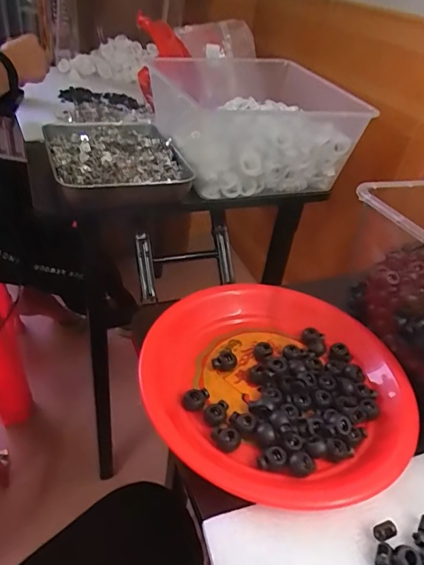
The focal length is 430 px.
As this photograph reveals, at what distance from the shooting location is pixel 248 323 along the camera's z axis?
0.444 metres

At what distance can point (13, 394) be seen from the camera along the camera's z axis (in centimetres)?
112.4

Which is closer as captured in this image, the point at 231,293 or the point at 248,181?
the point at 231,293

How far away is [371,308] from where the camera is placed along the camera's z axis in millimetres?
431

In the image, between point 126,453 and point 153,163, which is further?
point 126,453

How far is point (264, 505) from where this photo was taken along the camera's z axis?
28.9 cm

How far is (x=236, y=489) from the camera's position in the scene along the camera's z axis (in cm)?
28.5

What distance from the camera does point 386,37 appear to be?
1.191 m

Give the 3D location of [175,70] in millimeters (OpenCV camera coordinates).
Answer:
(-72, -419, 848)

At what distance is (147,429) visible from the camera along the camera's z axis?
3.722ft

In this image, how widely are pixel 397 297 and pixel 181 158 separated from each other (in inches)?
16.99

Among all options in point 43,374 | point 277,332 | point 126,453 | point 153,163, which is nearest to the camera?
point 277,332

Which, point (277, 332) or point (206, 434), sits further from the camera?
point (277, 332)

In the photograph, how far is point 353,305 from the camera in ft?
1.504

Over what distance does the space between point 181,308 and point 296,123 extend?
398 millimetres

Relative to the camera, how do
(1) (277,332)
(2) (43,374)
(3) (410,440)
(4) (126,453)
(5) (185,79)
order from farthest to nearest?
(2) (43,374) → (4) (126,453) → (5) (185,79) → (1) (277,332) → (3) (410,440)

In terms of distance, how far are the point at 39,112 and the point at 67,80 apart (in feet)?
0.615

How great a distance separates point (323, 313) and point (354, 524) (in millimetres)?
199

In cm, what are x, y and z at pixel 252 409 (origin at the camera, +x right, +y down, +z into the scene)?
(3.3, 10.4, 35.2)

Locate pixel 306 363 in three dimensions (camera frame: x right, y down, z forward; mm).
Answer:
(87, 75, 395)

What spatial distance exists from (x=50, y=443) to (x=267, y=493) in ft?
2.986

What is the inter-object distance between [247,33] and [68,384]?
43.18 inches

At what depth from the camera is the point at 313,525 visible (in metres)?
0.283
